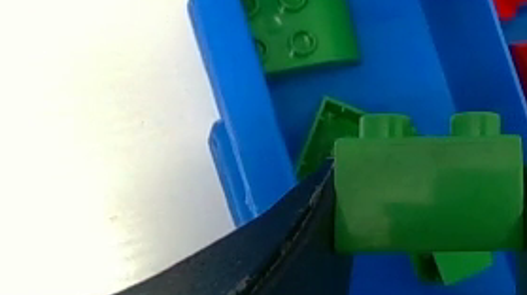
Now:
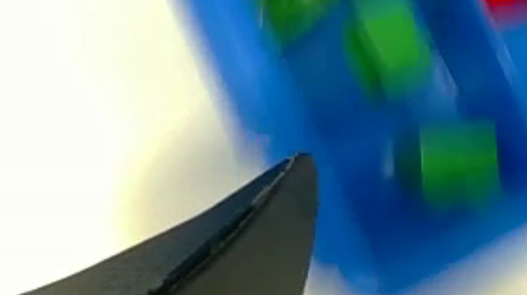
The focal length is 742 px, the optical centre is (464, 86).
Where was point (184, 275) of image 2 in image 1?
on the gripper
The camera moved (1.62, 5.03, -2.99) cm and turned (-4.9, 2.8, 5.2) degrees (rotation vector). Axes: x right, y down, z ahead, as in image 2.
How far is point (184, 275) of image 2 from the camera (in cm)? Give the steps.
Match in image 1: it moves with the camera, so can't triangulate
Estimated depth ≈ 8.7 cm
